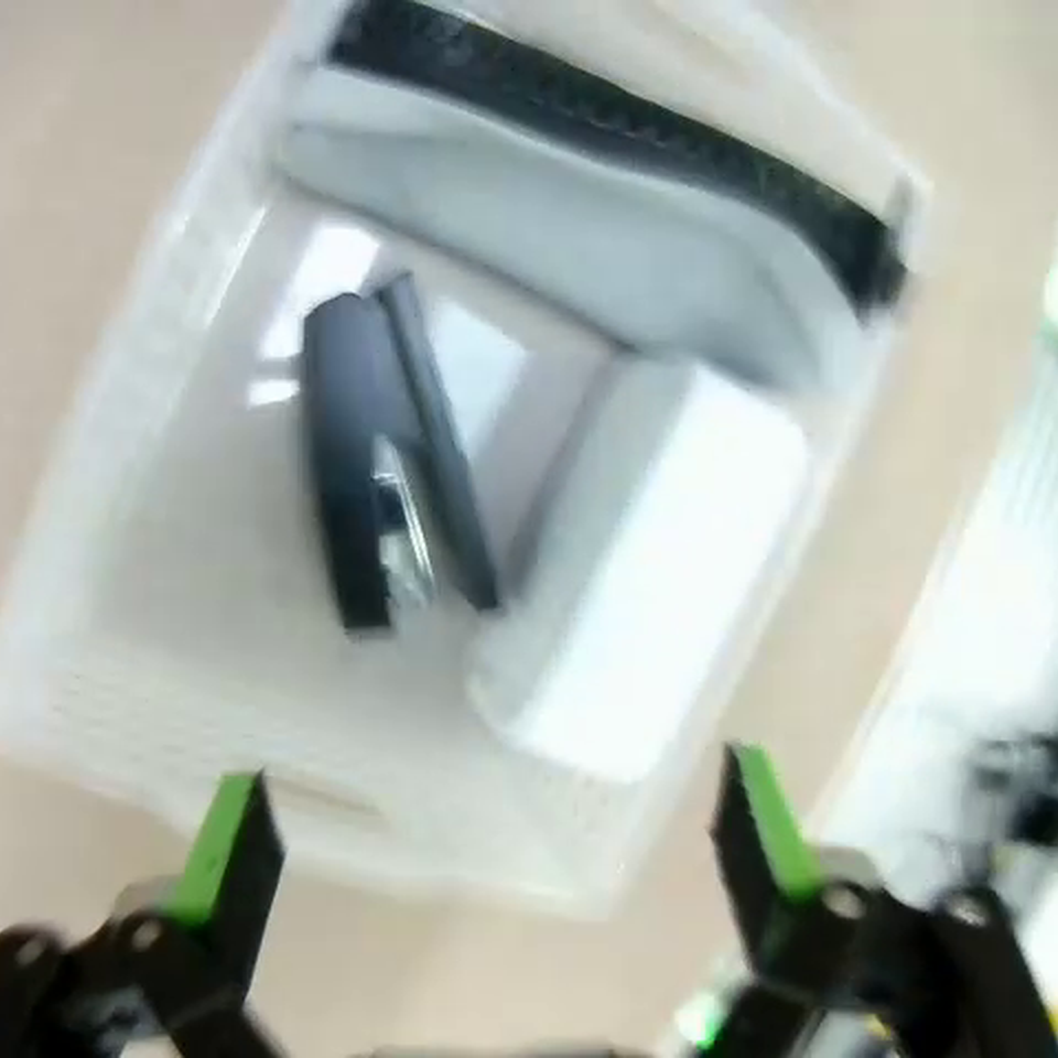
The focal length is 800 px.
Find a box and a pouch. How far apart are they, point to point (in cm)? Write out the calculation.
Box: at (653, 563), depth: about 23.0 cm
Pouch: at (609, 179), depth: about 18.1 cm
Difference in the image plane: about 9.8 cm
Depth difference = 23.0 - 18.1 = 4.9 cm
Distance = sqrt(difference in the image plane^2 + depth difference^2) = sqrt(9.8^2 + 4.9^2) = 11.0 cm
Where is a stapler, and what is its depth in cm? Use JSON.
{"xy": [378, 463], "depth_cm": 25.0}
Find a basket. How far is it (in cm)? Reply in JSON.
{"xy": [148, 706], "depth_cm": 25.5}
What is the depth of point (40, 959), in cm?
9.0
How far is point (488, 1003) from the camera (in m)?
0.349
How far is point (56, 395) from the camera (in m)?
0.245
